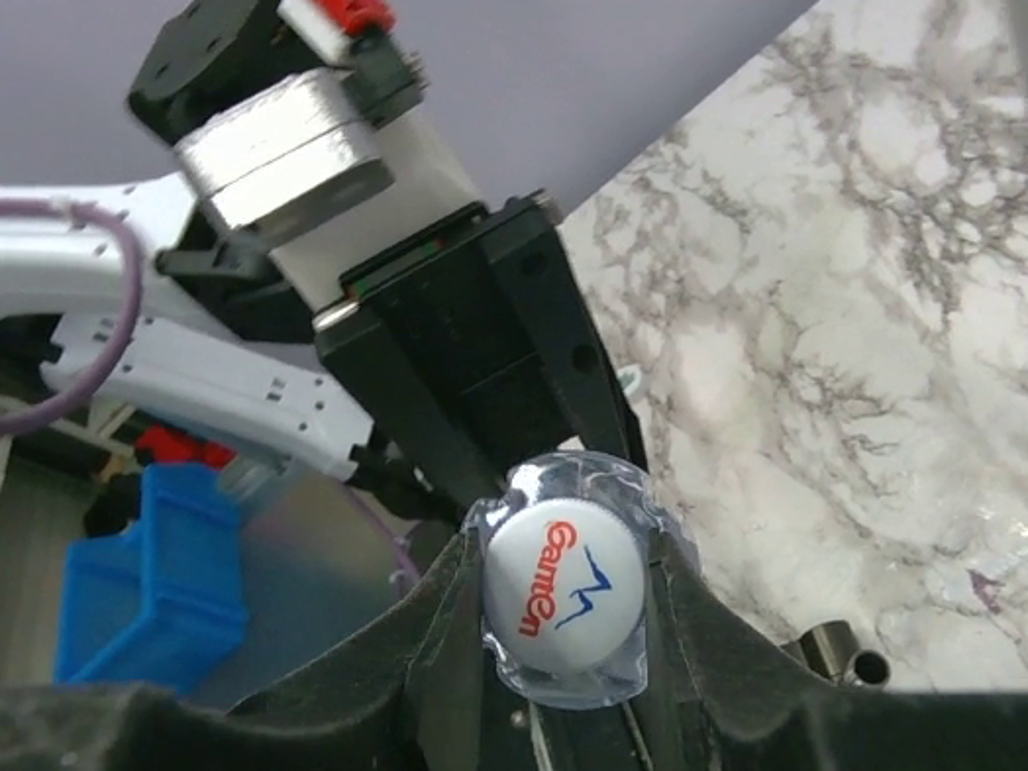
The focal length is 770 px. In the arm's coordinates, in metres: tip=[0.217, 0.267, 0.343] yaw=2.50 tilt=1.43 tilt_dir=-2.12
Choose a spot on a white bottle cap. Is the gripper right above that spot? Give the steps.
White bottle cap: at (567, 591)
Going straight down, the gripper lands at: (576, 549)
Error right in the picture ≈ 0.007 m
Error up in the picture ≈ -0.014 m
Picture right, in the arm's axes = (cos(yaw), sin(yaw)) = (cos(2.50), sin(2.50)) = (-0.801, 0.598)
Picture up, in the arm's axes = (-sin(yaw), cos(yaw)) = (-0.598, -0.801)
Move = error right * picture right + error up * picture up = 0.007 * (-0.801, 0.598) + (-0.014) * (-0.598, -0.801) = (0.003, 0.015) m
Goal = tip + move = (0.217, 0.267) + (0.003, 0.015) = (0.220, 0.282) m
Length of the move = sqrt(0.003^2 + 0.015^2) = 0.015 m
Lined up (within 0.02 m)? 0.015 < 0.02, so yes
